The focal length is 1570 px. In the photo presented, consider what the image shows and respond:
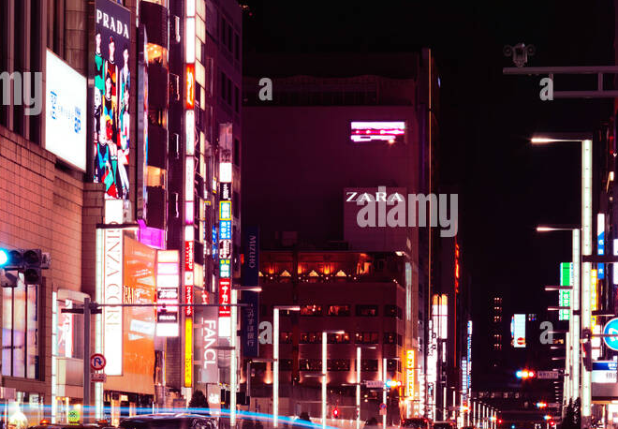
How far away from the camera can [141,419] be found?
41697mm

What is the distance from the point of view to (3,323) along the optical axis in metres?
71.8

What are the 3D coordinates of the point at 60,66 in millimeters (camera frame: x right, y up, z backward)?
(-12428, 7380, -80031)

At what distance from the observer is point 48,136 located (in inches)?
3106

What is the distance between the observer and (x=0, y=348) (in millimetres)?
71240

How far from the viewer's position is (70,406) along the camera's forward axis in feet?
264

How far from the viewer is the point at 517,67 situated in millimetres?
30595

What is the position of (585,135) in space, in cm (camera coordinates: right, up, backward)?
(1193, 342, -6738)

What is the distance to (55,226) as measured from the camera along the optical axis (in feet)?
264

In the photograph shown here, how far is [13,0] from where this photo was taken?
74.9m

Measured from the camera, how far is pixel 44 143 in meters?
78.5

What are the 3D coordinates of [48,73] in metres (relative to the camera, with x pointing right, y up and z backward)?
(-12.71, 6.87, -78.03)
